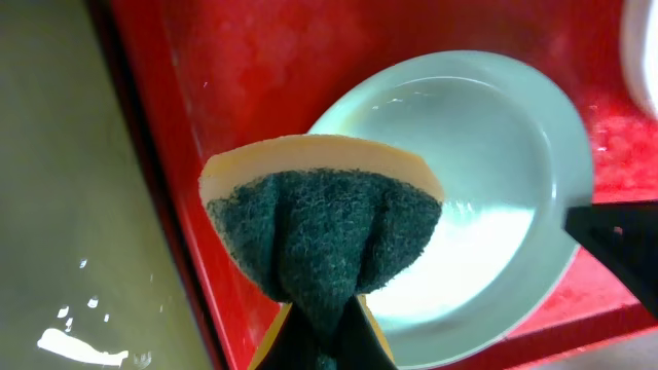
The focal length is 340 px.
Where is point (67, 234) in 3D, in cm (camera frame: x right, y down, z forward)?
(-12.9, 2.4, 16.2)

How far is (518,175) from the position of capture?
0.201 m

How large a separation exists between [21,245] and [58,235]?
17mm

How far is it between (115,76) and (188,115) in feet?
0.109

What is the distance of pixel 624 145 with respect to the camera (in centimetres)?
21.3

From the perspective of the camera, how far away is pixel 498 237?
0.698ft

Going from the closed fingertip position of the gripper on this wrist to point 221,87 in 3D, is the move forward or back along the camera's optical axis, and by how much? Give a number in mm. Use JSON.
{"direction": "forward", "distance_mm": 62}

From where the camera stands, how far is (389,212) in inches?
3.13

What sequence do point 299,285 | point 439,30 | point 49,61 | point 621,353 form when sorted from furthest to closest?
point 621,353, point 439,30, point 49,61, point 299,285

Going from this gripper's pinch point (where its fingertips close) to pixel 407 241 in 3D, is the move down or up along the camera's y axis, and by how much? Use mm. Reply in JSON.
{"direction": "up", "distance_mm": 20}

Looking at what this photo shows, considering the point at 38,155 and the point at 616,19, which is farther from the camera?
the point at 616,19

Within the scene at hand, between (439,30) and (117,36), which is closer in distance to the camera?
(117,36)

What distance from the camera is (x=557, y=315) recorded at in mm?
249

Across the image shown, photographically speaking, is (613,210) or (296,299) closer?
(296,299)

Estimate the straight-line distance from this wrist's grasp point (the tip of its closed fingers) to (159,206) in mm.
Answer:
112

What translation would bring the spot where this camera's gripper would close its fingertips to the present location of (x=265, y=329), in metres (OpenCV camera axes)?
(-0.038, 0.053, 0.106)

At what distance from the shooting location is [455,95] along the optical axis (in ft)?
0.586

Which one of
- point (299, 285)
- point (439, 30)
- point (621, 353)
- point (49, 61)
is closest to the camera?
point (299, 285)

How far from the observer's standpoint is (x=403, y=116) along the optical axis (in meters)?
0.178

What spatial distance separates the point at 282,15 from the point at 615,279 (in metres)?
0.296

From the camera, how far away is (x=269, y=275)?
0.261 feet

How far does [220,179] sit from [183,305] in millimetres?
138

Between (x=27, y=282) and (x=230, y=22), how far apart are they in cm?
16.3

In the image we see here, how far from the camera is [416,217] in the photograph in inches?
3.19

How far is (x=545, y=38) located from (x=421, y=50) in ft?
0.239

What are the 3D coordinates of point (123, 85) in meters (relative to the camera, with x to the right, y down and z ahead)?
(-0.091, -0.044, 0.146)

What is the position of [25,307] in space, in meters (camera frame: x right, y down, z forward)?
(-0.156, 0.062, 0.169)
